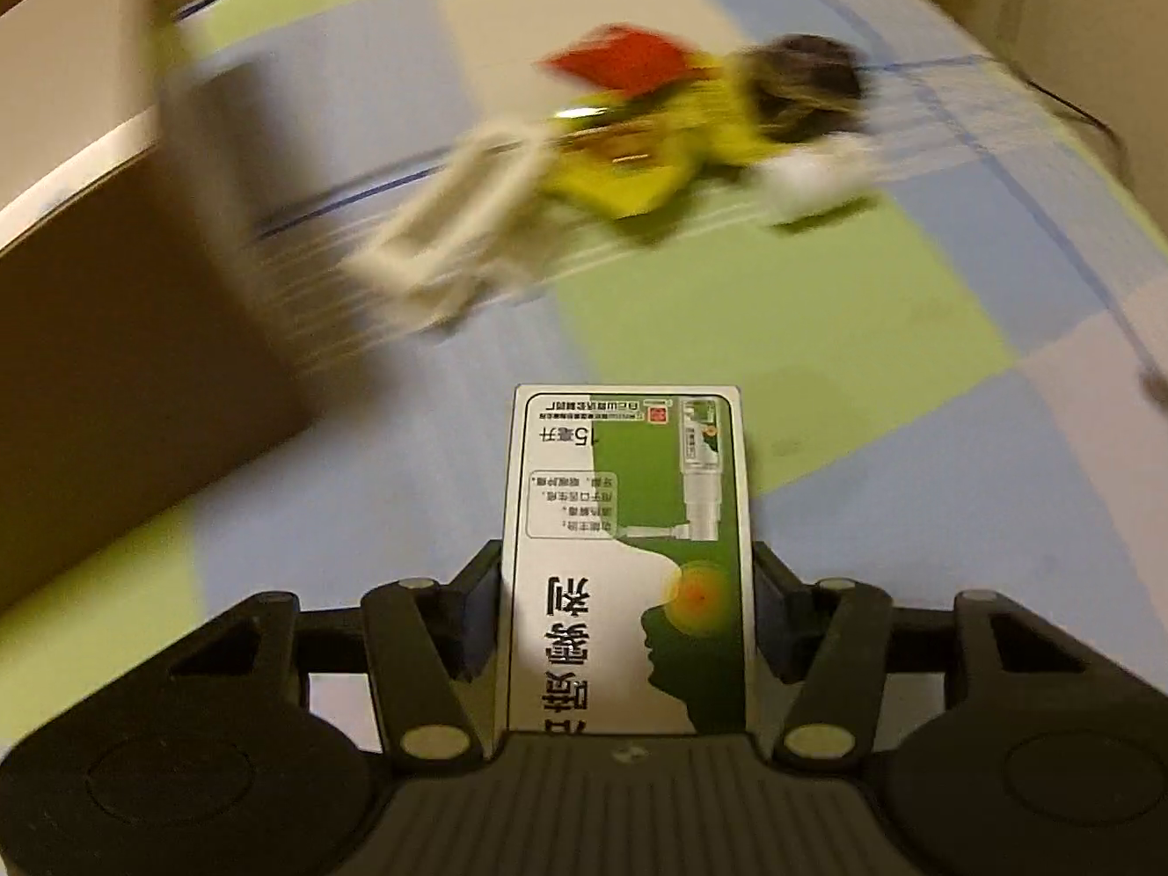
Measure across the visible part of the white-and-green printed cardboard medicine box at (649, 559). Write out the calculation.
Physical size ≈ 5.2 cm
Edges: (501, 559), (750, 560)
Size in the image = √((750 - 501)² + (560 - 559)²) = 249 px
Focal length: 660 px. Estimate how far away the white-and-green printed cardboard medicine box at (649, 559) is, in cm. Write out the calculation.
Distance from the camera = focal length · physical size / size in the image = 660 · 5.2 / 249 = 13.8 cm
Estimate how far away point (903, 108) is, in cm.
28.3
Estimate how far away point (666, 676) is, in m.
0.12
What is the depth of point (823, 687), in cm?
7.1
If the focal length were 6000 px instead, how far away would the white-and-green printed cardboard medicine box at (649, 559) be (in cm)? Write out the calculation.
Distance from the camera = focal length · physical size / size in the image = 6000 · 5.2 / 249 = 125.3 cm
